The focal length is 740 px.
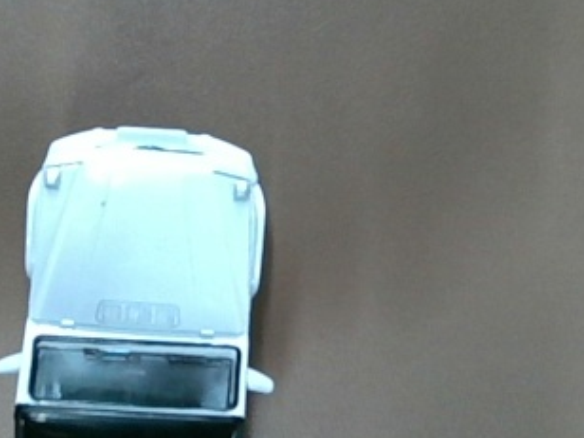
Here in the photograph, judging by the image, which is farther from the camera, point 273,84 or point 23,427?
point 273,84

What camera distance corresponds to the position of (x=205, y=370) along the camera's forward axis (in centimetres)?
14.5

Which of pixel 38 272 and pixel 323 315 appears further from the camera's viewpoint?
pixel 323 315

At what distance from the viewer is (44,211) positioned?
0.15m

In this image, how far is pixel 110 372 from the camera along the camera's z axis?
5.59 inches

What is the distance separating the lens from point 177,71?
0.17 metres

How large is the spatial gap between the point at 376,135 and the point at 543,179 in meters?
0.04

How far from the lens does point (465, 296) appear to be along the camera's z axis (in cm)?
18.7

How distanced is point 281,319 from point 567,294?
0.227 feet

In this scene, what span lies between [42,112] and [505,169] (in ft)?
0.36

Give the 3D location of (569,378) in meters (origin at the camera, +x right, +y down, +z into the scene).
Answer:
(0.067, 0.039, 0.193)

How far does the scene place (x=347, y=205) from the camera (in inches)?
7.08

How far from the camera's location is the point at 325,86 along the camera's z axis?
17.5cm

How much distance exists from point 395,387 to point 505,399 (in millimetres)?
27

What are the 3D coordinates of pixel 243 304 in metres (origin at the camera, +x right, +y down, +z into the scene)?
(-0.010, 0.017, 0.151)

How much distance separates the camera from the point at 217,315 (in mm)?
148

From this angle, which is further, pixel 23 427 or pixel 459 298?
pixel 459 298

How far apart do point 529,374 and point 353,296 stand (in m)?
0.05

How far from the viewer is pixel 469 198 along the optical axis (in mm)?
183

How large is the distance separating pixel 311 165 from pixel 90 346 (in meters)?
0.07

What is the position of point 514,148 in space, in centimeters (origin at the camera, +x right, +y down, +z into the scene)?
(5.1, -1.7, 18.3)
